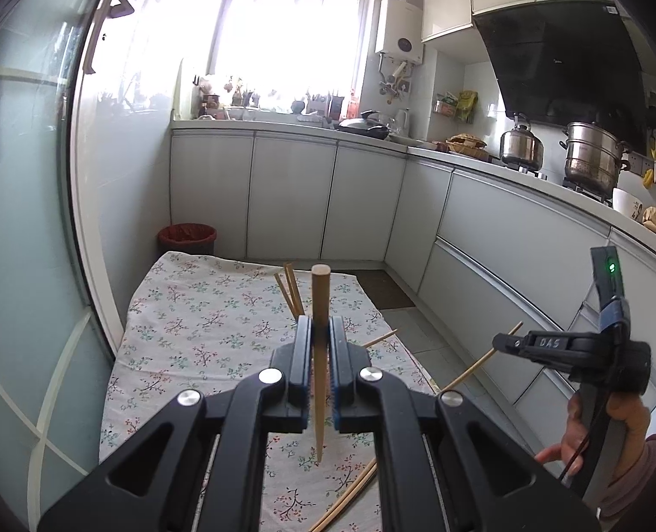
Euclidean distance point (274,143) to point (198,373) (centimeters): 101.6
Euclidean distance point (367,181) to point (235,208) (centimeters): 67.7
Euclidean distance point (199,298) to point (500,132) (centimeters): 173.4
